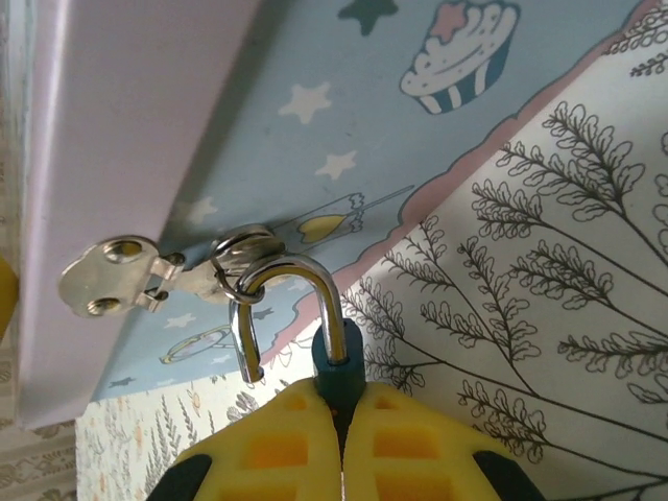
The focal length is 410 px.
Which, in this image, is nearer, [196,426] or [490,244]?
[490,244]

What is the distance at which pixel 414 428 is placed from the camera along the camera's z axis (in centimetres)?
7.2

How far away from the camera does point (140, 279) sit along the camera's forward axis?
7.1cm

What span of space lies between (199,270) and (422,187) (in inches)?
1.89

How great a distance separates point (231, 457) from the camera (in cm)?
6.2

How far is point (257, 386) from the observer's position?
0.517ft

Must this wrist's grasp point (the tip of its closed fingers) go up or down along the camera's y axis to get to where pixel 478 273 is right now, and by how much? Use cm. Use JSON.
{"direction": "up", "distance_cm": 3.1}

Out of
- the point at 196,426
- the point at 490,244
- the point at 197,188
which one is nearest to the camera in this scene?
the point at 197,188

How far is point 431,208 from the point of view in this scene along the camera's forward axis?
0.093 meters

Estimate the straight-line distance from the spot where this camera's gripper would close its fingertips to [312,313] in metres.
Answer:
0.036

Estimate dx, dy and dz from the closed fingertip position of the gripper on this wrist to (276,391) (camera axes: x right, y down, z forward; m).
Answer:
(-0.023, 0.016, 0.054)

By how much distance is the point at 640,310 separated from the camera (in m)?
0.064

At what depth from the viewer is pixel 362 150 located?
69 millimetres

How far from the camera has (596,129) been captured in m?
0.068

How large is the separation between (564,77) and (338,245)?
0.054 m

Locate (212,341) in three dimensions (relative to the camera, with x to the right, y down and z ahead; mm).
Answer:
(-37, 27, 120)

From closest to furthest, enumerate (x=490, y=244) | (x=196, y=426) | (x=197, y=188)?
(x=197, y=188), (x=490, y=244), (x=196, y=426)

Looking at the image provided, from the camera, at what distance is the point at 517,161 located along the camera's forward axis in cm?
7.9

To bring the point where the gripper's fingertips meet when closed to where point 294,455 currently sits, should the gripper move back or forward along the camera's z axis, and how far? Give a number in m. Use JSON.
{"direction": "back", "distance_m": 0.022}

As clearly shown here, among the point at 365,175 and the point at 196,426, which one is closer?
the point at 365,175

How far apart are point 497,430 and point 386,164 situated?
58 mm

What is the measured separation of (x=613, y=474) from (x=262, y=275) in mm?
69

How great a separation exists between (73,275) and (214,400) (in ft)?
0.467

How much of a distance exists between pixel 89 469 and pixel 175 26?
56.1cm

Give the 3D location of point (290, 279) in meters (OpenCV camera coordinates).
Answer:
(-0.011, 0.007, 0.100)

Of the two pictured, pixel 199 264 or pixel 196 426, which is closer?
pixel 199 264

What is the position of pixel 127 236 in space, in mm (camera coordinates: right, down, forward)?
(-33, -2, 63)
